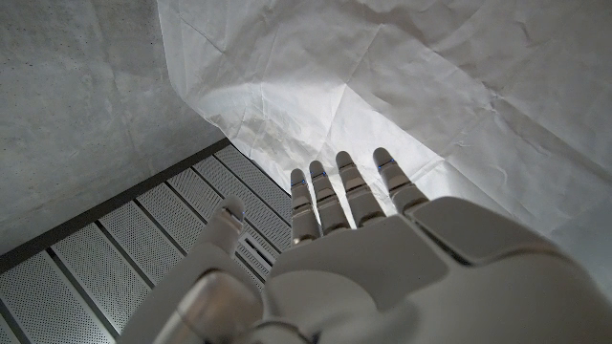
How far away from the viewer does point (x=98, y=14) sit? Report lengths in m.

Roughly 0.773 m

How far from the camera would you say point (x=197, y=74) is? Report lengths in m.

Roughly 0.913 m

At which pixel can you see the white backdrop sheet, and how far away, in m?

(x=382, y=68), 0.432 m

